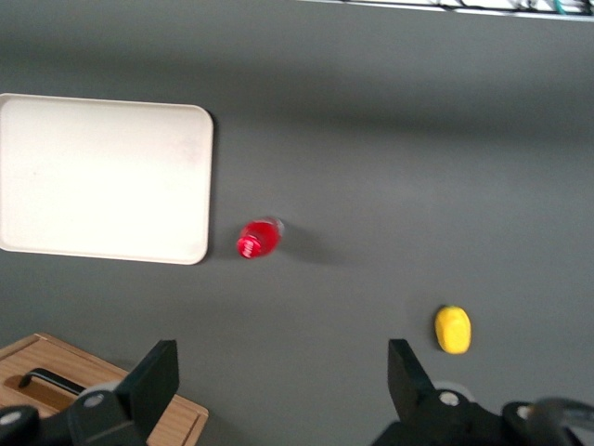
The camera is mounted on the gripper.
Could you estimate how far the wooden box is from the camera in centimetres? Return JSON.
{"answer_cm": 59}
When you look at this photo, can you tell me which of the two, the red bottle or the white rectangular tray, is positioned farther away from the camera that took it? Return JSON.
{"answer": "white rectangular tray"}
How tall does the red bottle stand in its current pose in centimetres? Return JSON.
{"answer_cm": 18}
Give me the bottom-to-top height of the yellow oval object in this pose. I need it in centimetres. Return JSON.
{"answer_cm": 4}
